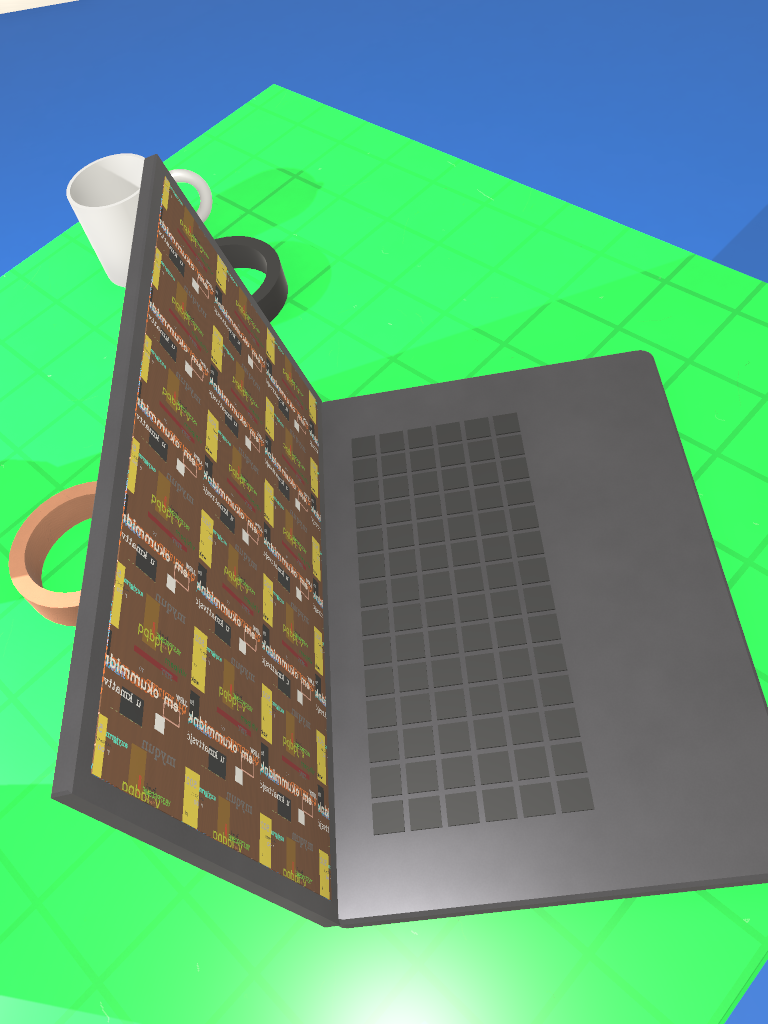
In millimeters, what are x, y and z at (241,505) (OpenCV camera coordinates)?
(-72, -3, 478)

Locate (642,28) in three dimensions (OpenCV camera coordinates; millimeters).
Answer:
(572, -1069, 2088)

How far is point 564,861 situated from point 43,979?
0.879 feet

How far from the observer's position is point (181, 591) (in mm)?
396

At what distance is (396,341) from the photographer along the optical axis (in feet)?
2.284

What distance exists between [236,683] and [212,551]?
0.200ft

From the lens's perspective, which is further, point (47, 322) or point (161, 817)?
point (47, 322)

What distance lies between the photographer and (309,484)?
58.6 cm

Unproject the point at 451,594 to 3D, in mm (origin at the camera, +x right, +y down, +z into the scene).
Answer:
(39, 48, 550)

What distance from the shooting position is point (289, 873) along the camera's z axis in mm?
420

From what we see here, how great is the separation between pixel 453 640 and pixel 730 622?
151 millimetres

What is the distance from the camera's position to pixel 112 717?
326 mm

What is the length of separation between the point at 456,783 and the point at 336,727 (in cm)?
7.3

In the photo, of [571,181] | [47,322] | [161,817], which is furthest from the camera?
[571,181]

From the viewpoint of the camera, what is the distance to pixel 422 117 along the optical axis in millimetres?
2033

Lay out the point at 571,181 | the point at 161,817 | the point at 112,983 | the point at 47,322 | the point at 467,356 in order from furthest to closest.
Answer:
the point at 571,181 → the point at 47,322 → the point at 467,356 → the point at 112,983 → the point at 161,817

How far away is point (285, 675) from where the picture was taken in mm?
474

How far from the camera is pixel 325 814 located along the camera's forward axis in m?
0.475

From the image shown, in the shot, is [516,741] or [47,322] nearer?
[516,741]

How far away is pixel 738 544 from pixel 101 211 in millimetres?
520

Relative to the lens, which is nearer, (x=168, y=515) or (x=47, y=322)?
(x=168, y=515)

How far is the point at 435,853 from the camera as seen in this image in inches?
18.40

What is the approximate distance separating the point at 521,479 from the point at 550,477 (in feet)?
0.059
